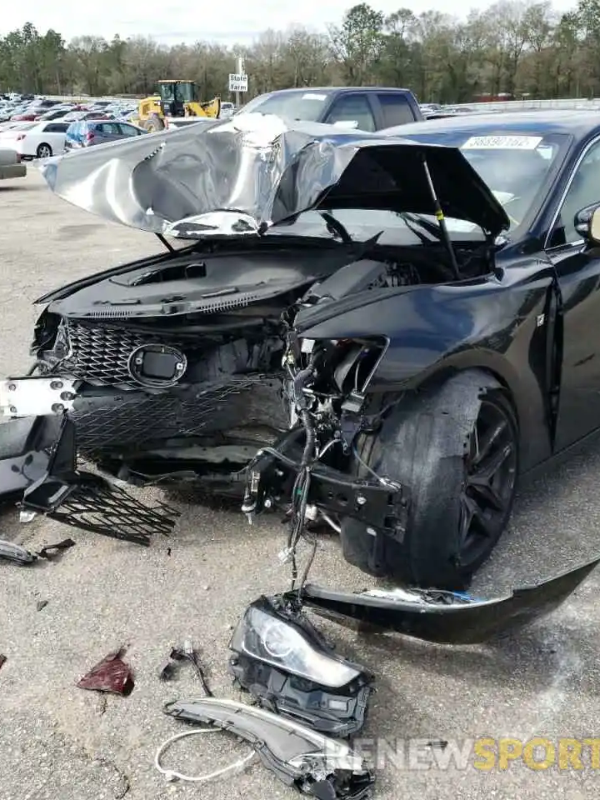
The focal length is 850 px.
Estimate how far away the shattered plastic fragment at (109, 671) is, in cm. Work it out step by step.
Opposite edges: (77, 683), (134, 683)
Physical span ≈ 18.6 cm
Span in pixels = 134 − 77 = 57 px
Distance from the camera = focal length × physical span / span in pixels = 850 × 18.6 / 57 = 277.4 cm
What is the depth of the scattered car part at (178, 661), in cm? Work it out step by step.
Opposite edges: (158, 675), (214, 694)
Physical span ≈ 19.3 cm
Span in pixels = √((214 − 158)² + (694 − 675)²) = 59 px
Distance from the camera = focal length × physical span / span in pixels = 850 × 19.3 / 59 = 278.1 cm
